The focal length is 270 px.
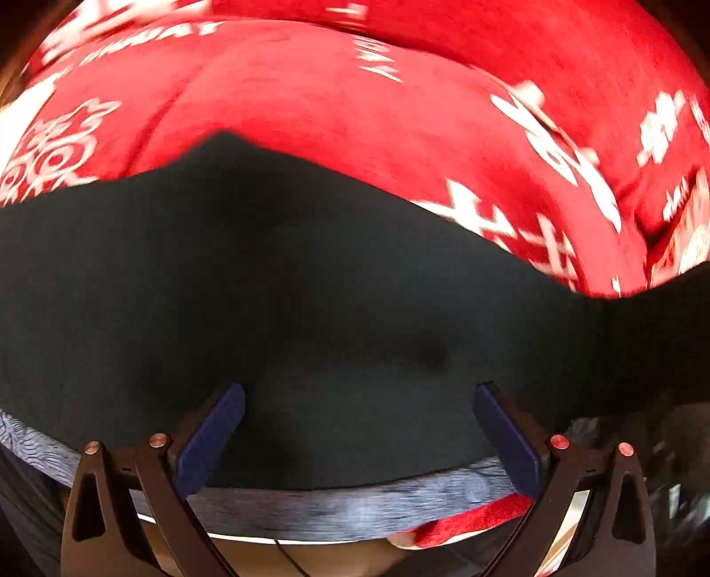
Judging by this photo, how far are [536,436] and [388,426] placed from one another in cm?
7.2

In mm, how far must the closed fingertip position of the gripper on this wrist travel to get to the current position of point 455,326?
57

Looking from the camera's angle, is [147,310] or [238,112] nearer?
[147,310]

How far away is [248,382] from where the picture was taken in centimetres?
10.8

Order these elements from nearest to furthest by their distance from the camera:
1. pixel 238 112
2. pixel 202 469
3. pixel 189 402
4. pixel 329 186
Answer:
pixel 202 469
pixel 189 402
pixel 329 186
pixel 238 112

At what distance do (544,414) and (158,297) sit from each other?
245 millimetres

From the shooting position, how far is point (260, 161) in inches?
4.39

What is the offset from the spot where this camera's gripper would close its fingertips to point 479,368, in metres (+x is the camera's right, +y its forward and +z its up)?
(0.070, 0.011, -0.002)

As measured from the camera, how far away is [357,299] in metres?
0.12

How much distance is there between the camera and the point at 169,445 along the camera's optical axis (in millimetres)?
61

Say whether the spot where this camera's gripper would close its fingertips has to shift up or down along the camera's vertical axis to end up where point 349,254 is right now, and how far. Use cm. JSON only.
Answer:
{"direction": "up", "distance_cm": 5.7}

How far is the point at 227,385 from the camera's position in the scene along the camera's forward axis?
96 millimetres

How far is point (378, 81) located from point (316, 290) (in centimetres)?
21.4

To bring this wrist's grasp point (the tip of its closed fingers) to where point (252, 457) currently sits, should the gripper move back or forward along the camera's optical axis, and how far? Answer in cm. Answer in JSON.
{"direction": "back", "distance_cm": 2.8}

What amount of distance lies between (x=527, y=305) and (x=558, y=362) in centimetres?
5.7

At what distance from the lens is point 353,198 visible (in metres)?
0.12

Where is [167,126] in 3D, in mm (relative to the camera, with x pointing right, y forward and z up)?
(-148, 143, 139)

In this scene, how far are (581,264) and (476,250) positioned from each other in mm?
194

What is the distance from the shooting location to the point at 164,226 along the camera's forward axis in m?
0.10

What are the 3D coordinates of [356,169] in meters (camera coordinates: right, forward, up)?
(0.000, 0.155, 0.083)

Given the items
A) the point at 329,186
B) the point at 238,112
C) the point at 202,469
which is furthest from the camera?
the point at 238,112

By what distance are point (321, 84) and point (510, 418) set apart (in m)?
0.25

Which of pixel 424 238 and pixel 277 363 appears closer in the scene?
pixel 277 363

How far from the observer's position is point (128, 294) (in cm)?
9.7

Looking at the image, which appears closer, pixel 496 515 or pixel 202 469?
pixel 202 469

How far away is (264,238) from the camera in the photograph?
0.378 ft

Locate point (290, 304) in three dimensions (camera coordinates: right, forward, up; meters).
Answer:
(-0.029, 0.117, 0.000)
